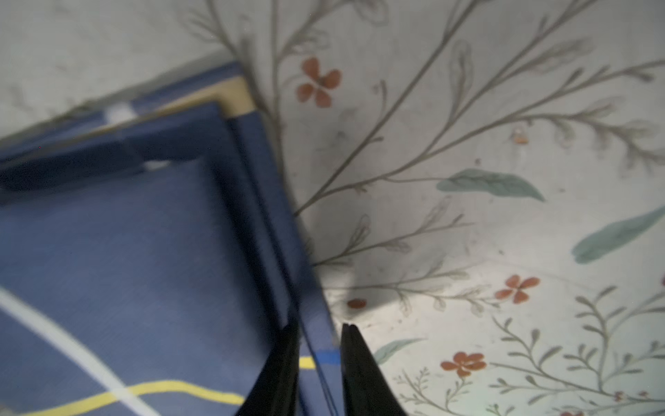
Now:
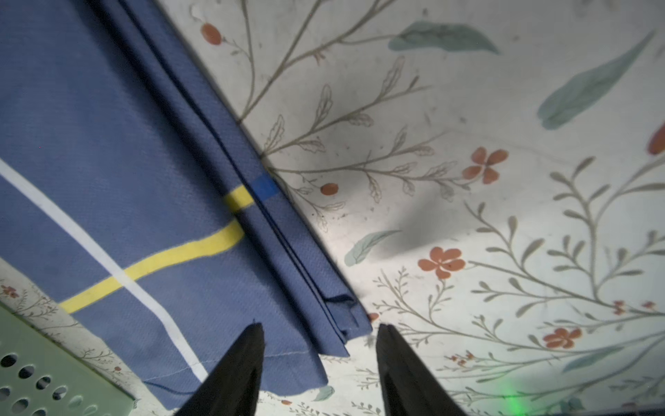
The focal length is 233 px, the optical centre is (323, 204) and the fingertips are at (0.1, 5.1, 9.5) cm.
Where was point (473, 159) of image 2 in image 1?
[507, 283]
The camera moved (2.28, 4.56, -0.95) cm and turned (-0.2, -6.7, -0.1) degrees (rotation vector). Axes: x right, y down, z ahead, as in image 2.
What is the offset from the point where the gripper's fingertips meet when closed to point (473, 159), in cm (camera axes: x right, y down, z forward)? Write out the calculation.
Match in image 1: (507, 283)
Lens distortion: small
Without the rotation = (507, 283) rotated by (0.2, 6.7, 0.1) degrees = (556, 291)
Parallax in y = 291 - 159 = 132 px
Pixels from centre = 291 - 204 = 87 px
Depth = (focal length * move down - pixels from centre * move ahead) / parallax = (233 * 4.56 - 87 * (-0.95)) / 132 = (1062.48 - (-82.65)) / 132 = 1145.13 / 132 = 8.7 cm
Right of the camera = (x - centre x) * depth / focal length = (473 - 323) * 8.7 / 233 = 5.6 cm
Down from the camera = (y - centre y) * depth / focal length = (159 - 204) * 8.7 / 233 = -1.7 cm
Offset = (right, down, depth) - fingertips = (5.6, -1.7, 8.7) - (0.1, 5.1, 9.5) = (5.5, -6.8, -0.8) cm
Would the fingertips close on that exact spot? no
